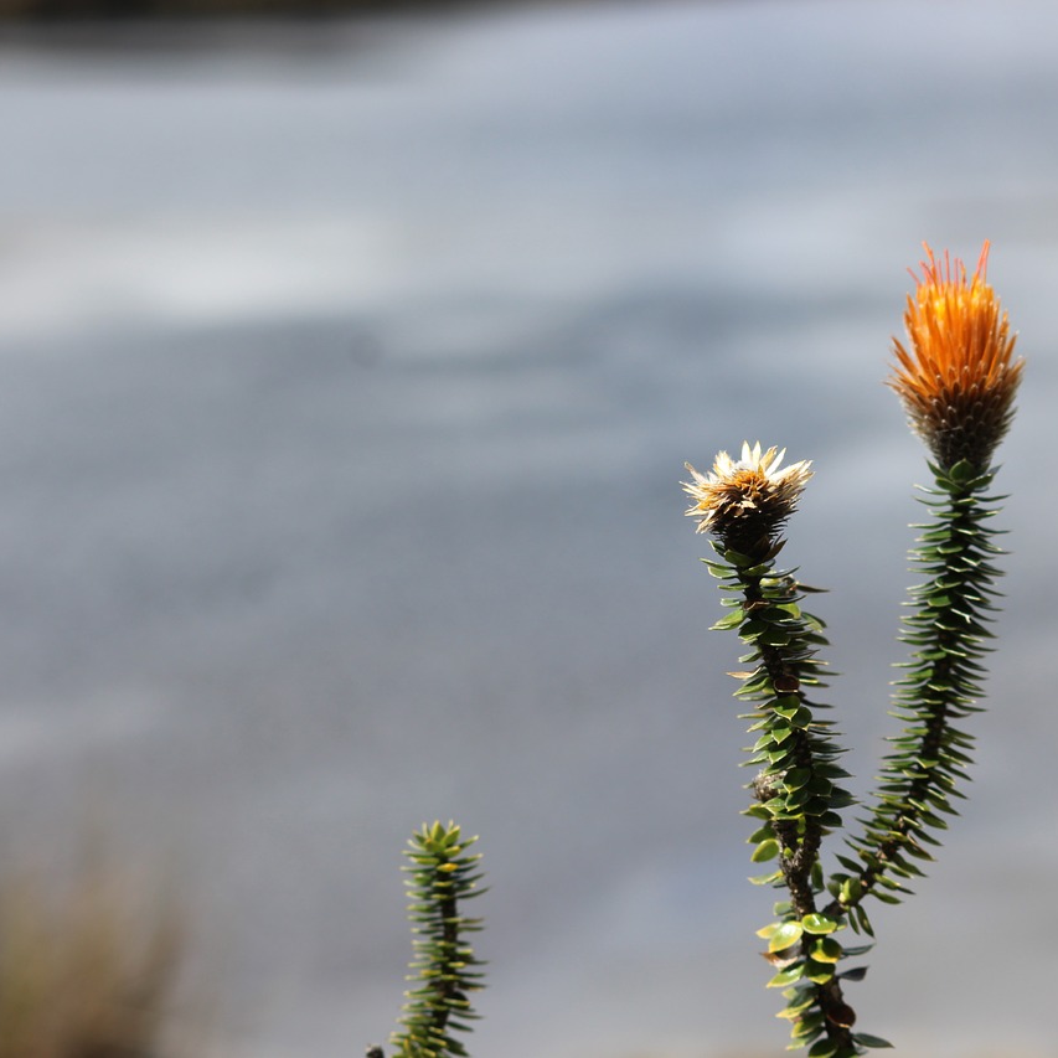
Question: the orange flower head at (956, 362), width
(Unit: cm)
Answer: Approximately 2.6 cm

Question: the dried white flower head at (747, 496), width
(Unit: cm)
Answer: Approximately 2.4 cm

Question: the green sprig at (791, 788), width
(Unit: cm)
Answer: Approximately 1.6 cm

